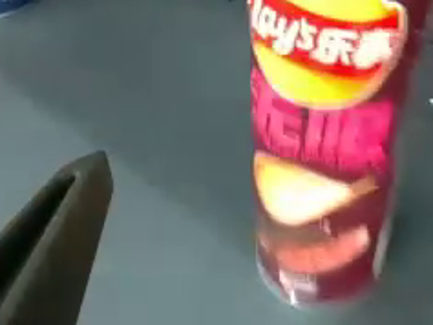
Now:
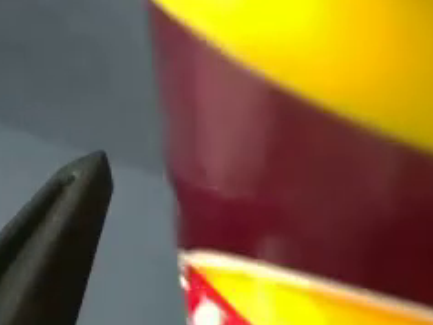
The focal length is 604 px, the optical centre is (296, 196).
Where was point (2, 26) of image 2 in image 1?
[91, 35]
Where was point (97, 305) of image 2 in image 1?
hidden
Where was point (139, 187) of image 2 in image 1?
[122, 180]
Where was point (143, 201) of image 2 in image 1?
[118, 192]
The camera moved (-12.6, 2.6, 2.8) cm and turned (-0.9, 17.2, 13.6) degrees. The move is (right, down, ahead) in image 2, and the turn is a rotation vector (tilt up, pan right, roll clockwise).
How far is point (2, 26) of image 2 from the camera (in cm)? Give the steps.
Match in image 1: (91, 35)
Lens distortion: small
Without the rotation = (91, 35) rotated by (0.9, -17.2, -13.6) degrees = (-184, 81)
Disparity in x = -184 - 2 = -186 px
Pixels from centre = -184 - 296 = -480 px
Depth = (focal length · move right - pixels from centre · move ahead) / disparity = (604 · (-12.6) - (-480) · 2.8) / (-186) = (-7610.4 - (-1344)) / (-186) = -6266.4 / (-186) = 33.7 cm
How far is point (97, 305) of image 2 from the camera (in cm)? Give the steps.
Match in image 1: hidden, so can't triangulate
Estimated depth ≈ 23.3 cm
